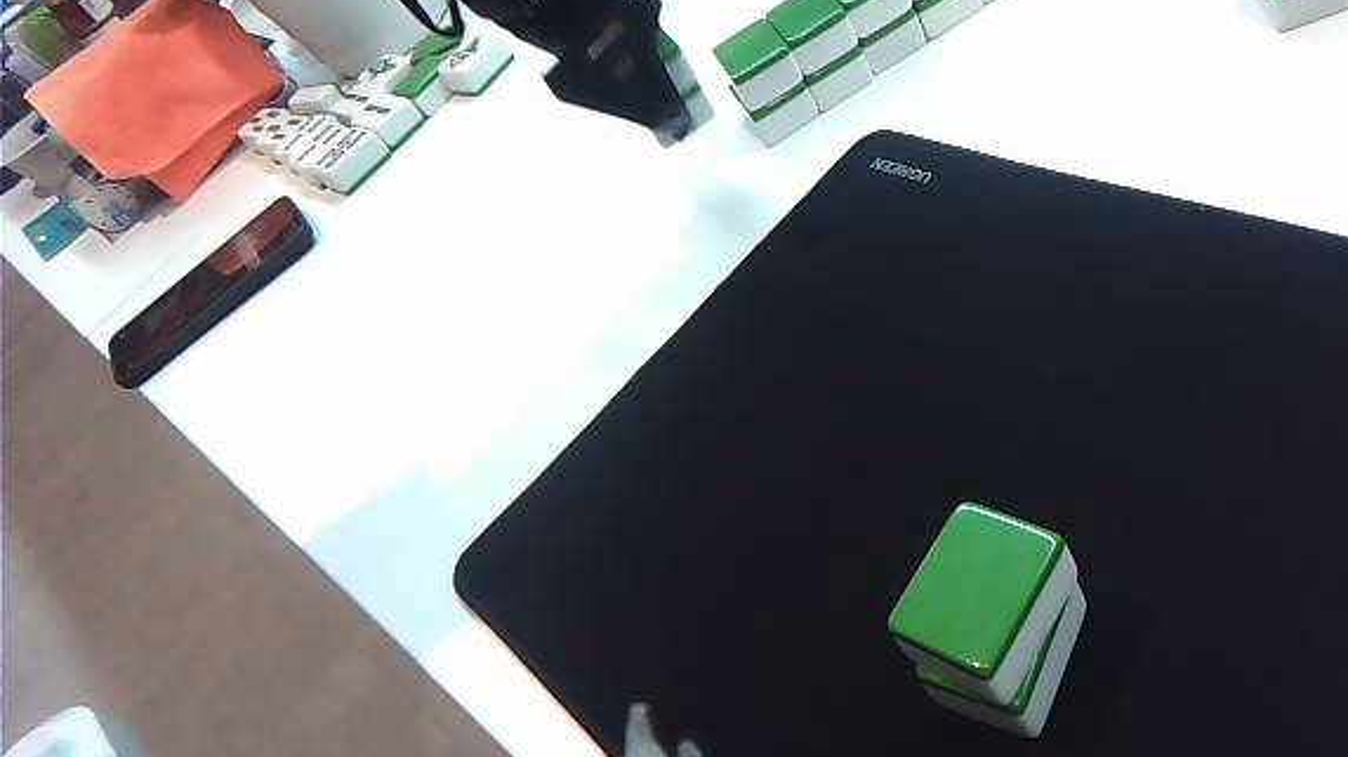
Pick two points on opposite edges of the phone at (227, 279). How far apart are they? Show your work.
Physical size ~ 15.5 cm
Edges: (114, 373), (303, 217)
Size in the image = sqrt((303 - 114)**2 + (373 - 217)**2) = 245 px
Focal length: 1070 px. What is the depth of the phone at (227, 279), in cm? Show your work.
Distance = focal length * physical size / size in the image = 1070 * 15.5 / 245 = 67.7 cm
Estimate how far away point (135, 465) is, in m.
2.212
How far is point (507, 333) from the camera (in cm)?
55.0
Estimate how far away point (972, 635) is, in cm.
27.7
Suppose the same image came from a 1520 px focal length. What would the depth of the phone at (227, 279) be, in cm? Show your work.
Distance = focal length * physical size / size in the image = 1520 * 15.5 / 245 = 96.2 cm
